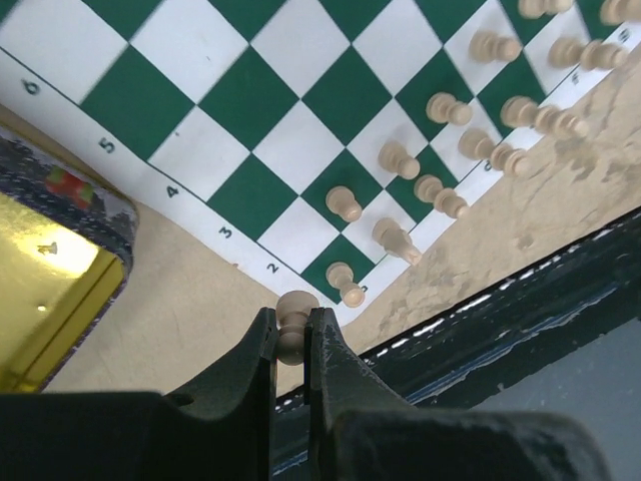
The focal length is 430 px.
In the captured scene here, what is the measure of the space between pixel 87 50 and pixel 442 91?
0.177 m

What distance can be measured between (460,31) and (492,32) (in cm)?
2.0

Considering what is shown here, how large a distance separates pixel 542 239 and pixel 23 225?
0.328 meters

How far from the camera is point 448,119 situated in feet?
0.747

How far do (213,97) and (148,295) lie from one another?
0.117m

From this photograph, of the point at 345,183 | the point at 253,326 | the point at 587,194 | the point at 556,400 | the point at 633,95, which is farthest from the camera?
the point at 556,400

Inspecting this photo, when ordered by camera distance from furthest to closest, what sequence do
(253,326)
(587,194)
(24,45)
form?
(587,194) > (24,45) > (253,326)

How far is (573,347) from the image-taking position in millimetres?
378

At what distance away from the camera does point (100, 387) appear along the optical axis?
0.870 feet

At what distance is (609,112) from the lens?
0.283 m

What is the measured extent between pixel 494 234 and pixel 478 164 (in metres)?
0.059

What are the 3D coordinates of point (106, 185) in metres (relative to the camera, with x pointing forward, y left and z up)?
(0.212, 0.105, 0.027)

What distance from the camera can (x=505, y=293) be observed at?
32.8 centimetres

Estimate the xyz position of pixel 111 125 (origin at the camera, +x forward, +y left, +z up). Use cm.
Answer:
(19.9, 9.7, 5.3)

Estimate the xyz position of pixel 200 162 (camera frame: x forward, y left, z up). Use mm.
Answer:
(219, 61, 39)

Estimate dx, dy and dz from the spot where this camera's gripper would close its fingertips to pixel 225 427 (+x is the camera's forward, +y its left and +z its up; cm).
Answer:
(-10.6, 0.3, 0.8)

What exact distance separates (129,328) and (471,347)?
0.253 metres

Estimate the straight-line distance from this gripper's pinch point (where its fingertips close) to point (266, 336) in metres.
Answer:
0.036

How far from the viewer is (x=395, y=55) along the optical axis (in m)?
0.223

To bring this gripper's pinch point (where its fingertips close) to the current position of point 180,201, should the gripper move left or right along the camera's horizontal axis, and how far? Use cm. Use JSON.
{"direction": "left", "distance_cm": 6.7}

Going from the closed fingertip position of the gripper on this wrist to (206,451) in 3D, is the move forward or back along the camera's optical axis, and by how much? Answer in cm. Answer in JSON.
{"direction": "back", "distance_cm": 10.3}

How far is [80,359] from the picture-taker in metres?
0.252

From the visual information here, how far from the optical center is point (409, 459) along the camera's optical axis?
3.1 centimetres

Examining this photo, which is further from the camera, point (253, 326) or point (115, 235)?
point (115, 235)

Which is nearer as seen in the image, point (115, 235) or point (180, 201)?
point (115, 235)

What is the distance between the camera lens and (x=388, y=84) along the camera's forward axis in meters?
0.229
